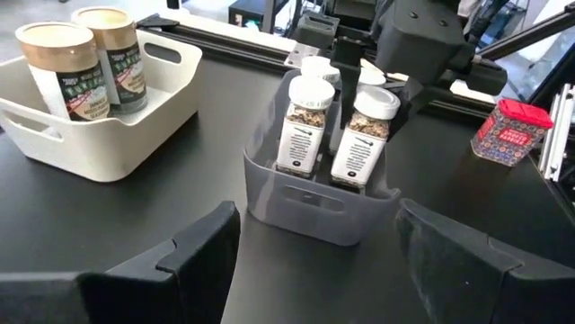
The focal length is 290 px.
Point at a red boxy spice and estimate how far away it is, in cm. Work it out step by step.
Location: (517, 122)
Opposite edges: (489, 117), (532, 148)
Apparent size = √((532 - 489)² + (148 - 117)²) = 53 px
Real size ≈ 7.4 cm
Depth = focal length · real size / apparent size = 290 · 7.4 / 53 = 40.5 cm
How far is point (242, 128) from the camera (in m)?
0.406
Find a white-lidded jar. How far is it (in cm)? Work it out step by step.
Location: (312, 91)
Opposite edges: (284, 120), (323, 131)
Apparent size = √((323 - 284)² + (131 - 120)²) = 41 px
Real size ≈ 4.1 cm
Depth = focal length · real size / apparent size = 290 · 4.1 / 41 = 29.0 cm
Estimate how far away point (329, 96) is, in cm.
28.3
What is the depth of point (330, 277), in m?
0.267
